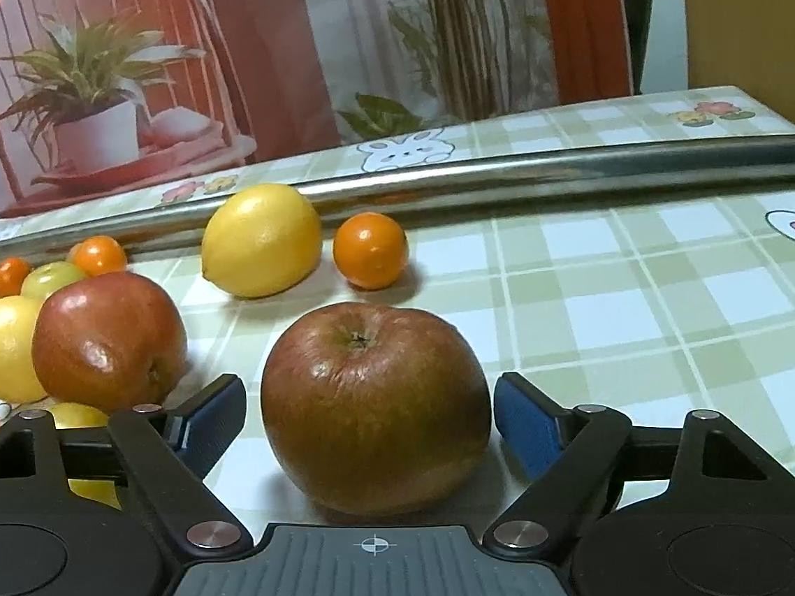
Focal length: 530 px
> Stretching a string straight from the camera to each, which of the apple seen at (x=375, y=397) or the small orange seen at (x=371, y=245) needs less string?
the apple
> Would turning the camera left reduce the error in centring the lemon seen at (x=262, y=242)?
yes
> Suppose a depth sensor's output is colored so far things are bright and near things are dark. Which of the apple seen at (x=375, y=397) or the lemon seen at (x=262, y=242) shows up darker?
the apple
